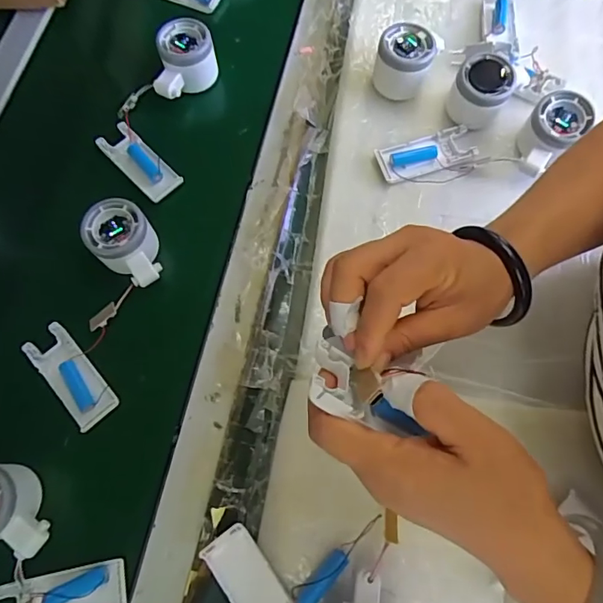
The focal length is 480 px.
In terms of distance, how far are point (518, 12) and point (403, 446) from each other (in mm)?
578

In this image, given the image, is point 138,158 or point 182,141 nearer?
point 138,158

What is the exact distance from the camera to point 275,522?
0.391m

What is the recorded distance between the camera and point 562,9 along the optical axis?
1.878ft

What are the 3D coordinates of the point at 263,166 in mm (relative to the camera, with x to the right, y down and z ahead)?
(-40, -144, 510)

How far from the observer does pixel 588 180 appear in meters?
0.311

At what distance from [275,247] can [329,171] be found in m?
0.100

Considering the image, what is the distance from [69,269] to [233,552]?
17.23 inches

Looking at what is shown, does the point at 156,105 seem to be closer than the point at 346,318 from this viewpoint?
No

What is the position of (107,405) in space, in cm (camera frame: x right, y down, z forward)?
(-17.4, 9.3, 42.7)

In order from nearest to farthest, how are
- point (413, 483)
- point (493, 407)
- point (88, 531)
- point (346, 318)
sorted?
point (413, 483)
point (346, 318)
point (493, 407)
point (88, 531)

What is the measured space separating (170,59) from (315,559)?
508mm

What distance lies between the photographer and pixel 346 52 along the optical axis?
53.8 cm

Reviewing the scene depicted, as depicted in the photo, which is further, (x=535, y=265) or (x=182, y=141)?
(x=182, y=141)

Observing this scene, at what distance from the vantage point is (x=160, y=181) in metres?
0.505

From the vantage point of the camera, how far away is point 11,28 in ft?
1.953

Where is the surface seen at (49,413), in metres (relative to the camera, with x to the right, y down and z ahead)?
(-0.240, 0.107, 0.452)

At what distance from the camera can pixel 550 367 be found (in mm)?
436

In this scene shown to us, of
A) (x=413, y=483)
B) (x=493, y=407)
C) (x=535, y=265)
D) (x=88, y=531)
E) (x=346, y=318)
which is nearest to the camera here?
(x=413, y=483)

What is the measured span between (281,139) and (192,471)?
1.145 feet

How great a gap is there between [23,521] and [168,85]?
0.442m

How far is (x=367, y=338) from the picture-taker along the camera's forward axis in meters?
0.247

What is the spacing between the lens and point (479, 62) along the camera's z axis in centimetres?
47.9
